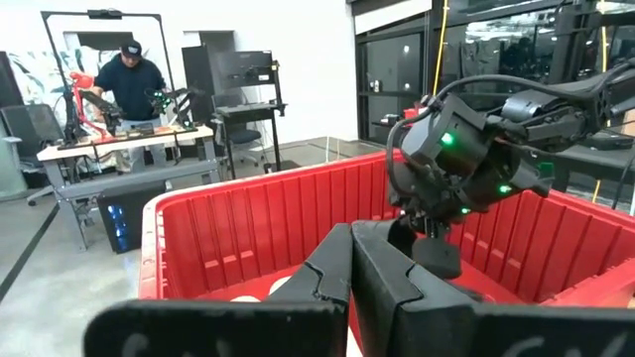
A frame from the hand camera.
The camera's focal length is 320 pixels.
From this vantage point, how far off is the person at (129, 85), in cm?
302.7 cm

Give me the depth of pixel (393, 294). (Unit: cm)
6.1 cm

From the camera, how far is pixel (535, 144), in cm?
32.2 cm

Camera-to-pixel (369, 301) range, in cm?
7.8 cm

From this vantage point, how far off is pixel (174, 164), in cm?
317.3 cm

